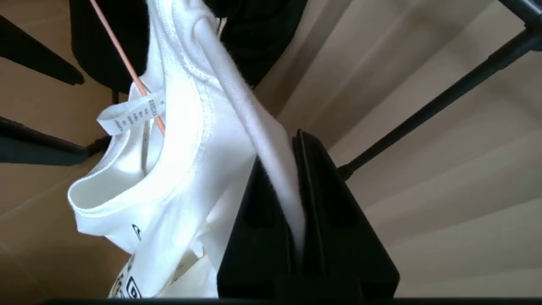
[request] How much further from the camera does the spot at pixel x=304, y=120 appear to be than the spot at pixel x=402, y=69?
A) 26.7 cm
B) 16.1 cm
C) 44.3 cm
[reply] A
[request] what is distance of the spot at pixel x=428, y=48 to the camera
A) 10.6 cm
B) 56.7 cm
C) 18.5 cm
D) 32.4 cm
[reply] B
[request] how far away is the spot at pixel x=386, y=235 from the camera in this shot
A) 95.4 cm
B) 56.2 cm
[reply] A
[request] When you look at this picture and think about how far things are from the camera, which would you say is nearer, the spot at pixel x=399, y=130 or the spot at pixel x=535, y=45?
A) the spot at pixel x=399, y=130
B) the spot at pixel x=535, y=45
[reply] B
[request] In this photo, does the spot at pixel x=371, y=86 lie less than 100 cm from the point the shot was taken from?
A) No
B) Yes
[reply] B
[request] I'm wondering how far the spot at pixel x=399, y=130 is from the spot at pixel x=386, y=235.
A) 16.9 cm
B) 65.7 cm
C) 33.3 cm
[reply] B
